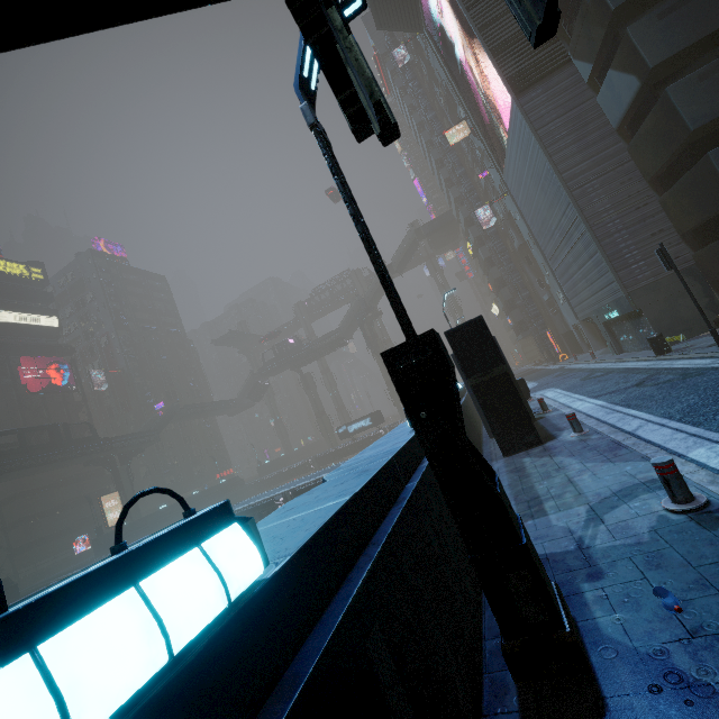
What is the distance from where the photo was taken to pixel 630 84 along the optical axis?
1539 centimetres

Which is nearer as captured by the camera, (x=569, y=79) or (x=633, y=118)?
(x=633, y=118)

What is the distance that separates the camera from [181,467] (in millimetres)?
64750

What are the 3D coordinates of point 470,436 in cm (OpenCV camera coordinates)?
(333, 231, 1081)

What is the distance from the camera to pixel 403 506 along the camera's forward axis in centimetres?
331

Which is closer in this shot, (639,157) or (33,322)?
(639,157)

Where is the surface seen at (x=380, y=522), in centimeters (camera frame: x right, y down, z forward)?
(18, 140, 307)

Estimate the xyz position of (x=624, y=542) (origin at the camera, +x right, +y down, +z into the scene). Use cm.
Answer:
(313, 216, 426)

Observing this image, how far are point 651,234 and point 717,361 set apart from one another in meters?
9.38

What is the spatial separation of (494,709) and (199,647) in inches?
114

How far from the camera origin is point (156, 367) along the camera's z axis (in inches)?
2655

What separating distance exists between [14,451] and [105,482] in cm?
1827

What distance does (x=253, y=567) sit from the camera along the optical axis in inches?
62.6

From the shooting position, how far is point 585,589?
376cm

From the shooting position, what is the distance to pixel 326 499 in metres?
3.16

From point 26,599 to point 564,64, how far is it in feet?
86.2

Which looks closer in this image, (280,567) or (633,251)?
(280,567)

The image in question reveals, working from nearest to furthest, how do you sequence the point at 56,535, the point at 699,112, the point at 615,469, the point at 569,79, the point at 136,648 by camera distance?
the point at 136,648 → the point at 615,469 → the point at 699,112 → the point at 569,79 → the point at 56,535

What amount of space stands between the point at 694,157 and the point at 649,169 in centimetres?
223

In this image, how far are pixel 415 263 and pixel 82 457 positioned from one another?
6638cm

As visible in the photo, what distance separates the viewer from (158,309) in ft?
251

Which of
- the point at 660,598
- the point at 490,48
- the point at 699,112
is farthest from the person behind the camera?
the point at 490,48

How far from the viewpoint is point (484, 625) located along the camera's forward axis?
152 inches
